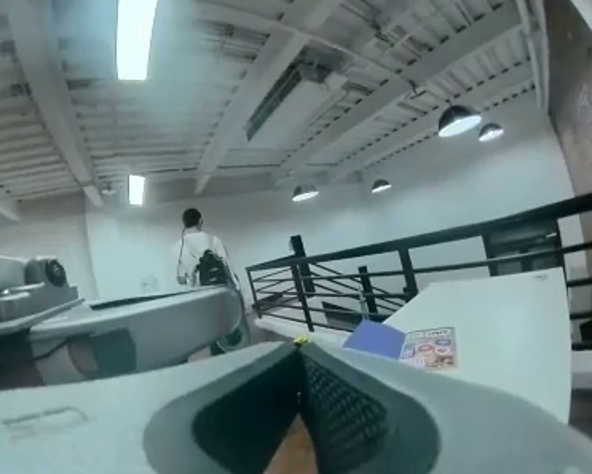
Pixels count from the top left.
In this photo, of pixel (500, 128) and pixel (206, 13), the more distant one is pixel (500, 128).
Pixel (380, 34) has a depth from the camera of 164 cm.
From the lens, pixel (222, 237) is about 459 cm away.
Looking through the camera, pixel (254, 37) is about 171 cm away.
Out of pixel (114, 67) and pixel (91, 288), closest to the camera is pixel (114, 67).
